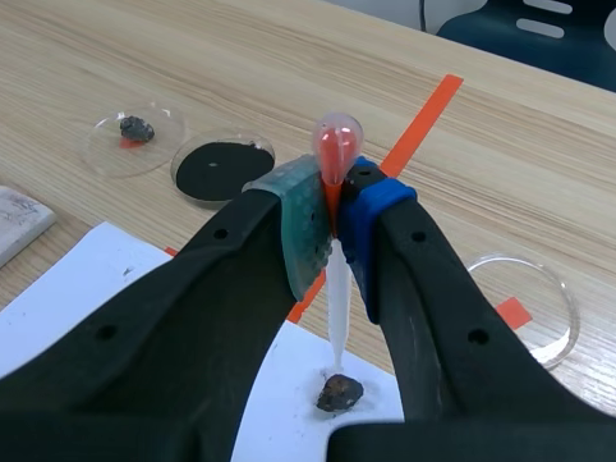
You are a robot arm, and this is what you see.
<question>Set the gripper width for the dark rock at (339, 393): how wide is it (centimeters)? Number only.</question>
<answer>2.1</answer>
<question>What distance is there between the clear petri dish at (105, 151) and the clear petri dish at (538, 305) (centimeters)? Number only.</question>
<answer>39.7</answer>
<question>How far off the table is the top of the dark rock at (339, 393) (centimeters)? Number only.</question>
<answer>2.0</answer>
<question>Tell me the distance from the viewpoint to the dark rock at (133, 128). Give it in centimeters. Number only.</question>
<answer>45.2</answer>
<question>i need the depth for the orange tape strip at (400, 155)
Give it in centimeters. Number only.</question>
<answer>46.9</answer>
